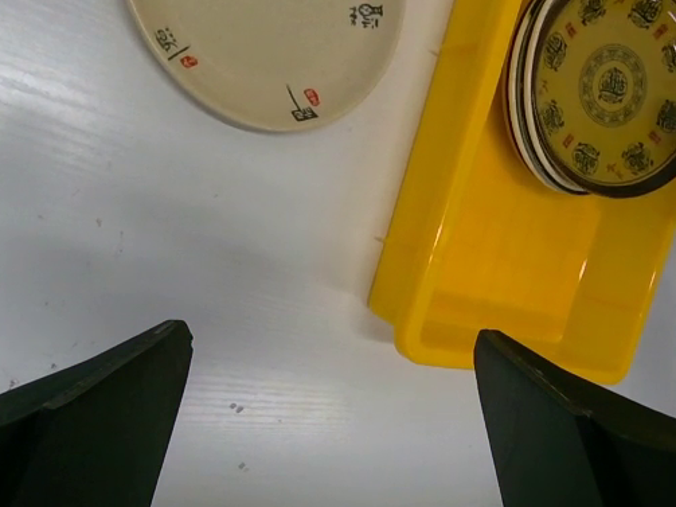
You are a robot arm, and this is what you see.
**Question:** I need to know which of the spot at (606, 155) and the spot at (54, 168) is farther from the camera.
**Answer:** the spot at (606, 155)

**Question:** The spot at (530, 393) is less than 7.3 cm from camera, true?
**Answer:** no

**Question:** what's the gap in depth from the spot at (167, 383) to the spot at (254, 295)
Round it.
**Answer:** 17 cm

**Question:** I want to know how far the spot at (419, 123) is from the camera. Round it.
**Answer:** 34 cm

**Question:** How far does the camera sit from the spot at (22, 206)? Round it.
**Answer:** 24 cm

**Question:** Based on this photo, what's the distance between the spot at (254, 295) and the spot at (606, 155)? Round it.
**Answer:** 26 cm

